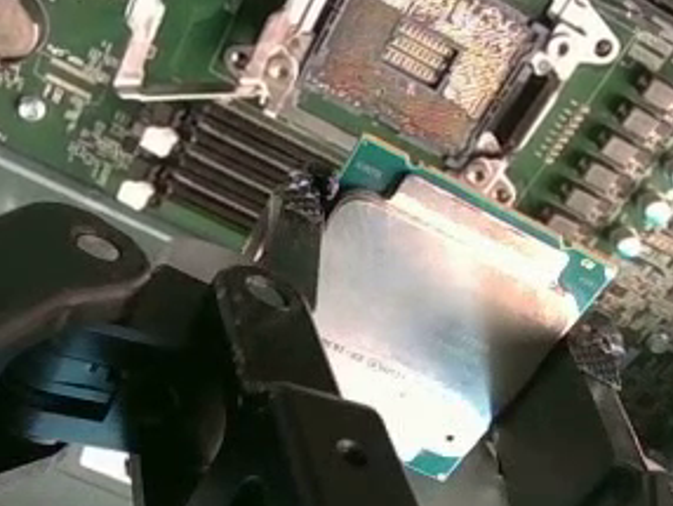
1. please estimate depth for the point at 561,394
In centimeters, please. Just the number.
14.3
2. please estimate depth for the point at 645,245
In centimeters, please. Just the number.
31.6
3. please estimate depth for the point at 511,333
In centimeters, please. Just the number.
15.0
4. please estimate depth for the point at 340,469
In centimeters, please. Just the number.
8.4
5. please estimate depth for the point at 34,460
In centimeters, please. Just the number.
10.9
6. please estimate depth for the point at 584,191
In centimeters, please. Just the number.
30.2
